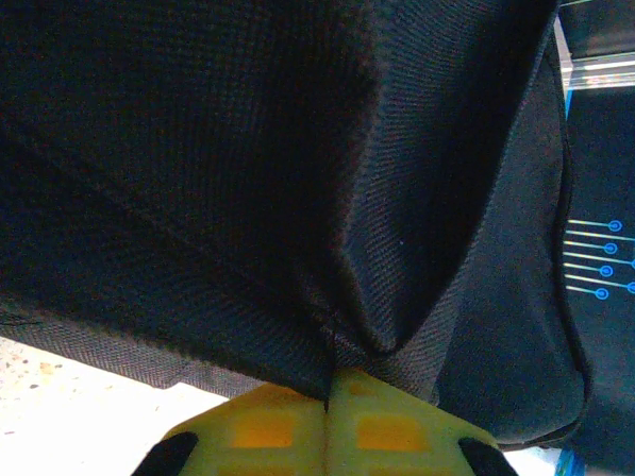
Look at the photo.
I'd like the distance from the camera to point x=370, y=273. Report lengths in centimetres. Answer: Approximately 8.2 cm
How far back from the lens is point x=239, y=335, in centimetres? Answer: Approximately 6.6 cm
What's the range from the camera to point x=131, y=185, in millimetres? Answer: Approximately 63 mm
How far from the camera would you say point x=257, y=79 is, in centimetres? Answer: Approximately 6.5 cm
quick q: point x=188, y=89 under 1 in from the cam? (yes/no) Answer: No
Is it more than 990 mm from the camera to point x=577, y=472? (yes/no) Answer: No
